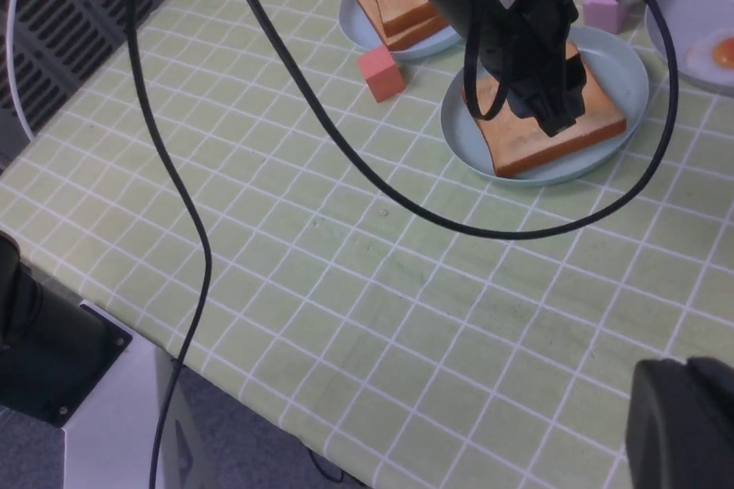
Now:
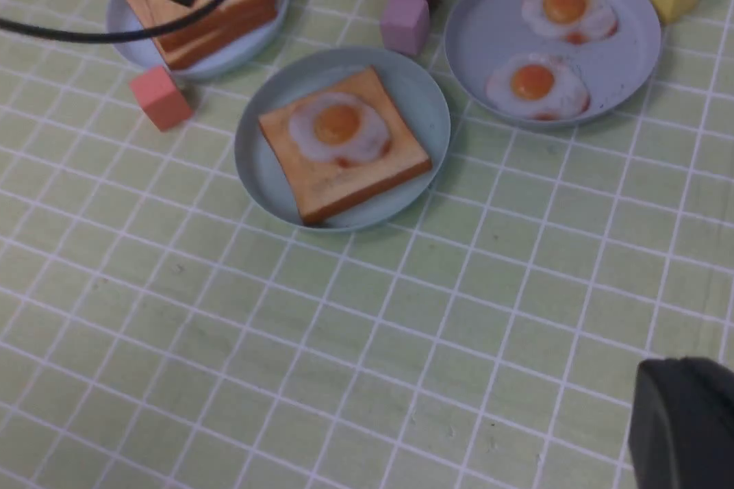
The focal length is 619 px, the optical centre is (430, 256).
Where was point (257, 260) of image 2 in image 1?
[452, 207]
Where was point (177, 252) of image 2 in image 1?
[384, 199]
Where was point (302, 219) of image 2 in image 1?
[495, 171]
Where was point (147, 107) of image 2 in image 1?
[369, 80]
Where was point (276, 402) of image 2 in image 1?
[463, 327]
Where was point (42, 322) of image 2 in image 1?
[269, 249]
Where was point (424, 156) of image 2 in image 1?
[618, 120]
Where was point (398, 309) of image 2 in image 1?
[583, 256]
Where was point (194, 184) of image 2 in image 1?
[402, 144]
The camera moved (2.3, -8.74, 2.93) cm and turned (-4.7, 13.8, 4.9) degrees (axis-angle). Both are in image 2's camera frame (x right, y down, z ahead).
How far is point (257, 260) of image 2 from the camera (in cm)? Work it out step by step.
In image 1: (452, 207)
Lens distortion: small
With the camera's turn undone = (452, 207) rotated by (4.7, -13.8, -4.9) degrees = (294, 158)
Shift in y = 158 - 260 = -102 px
Pixels from centre = 158 - 256 = -98 px
Depth = (focal length * move down - pixels from centre * move ahead) / shift = (619 * (-8.74) - (-98) * 2.93) / (-102) = (-5410.06 - (-287.14)) / (-102) = -5122.92 / (-102) = 50.2 cm
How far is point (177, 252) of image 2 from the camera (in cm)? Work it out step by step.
In image 1: (384, 199)
Lens distortion: small
With the camera's turn undone = (384, 199) rotated by (4.7, -13.8, -4.9) degrees = (220, 154)
Shift in y = 154 - 252 = -98 px
Pixels from centre = 154 - 256 = -102 px
Depth = (focal length * move down - pixels from centre * move ahead) / shift = (619 * (-8.74) - (-102) * 2.93) / (-98) = (-5410.06 - (-298.86)) / (-98) = -5111.2 / (-98) = 52.2 cm
